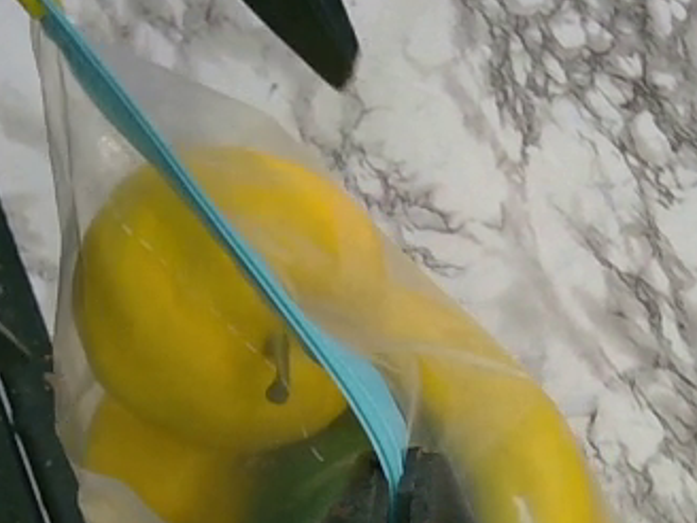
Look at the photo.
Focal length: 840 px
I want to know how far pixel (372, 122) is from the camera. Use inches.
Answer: Pixel (372, 122) sits about 20.3 in away.
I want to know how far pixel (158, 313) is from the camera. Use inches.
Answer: Pixel (158, 313) sits about 7.6 in away.
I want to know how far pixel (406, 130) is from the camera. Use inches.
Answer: Pixel (406, 130) sits about 20.2 in away.
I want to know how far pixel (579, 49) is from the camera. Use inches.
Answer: Pixel (579, 49) sits about 21.3 in away.
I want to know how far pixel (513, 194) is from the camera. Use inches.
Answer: Pixel (513, 194) sits about 19.4 in away.
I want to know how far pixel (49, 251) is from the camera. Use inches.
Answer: Pixel (49, 251) sits about 18.7 in away.
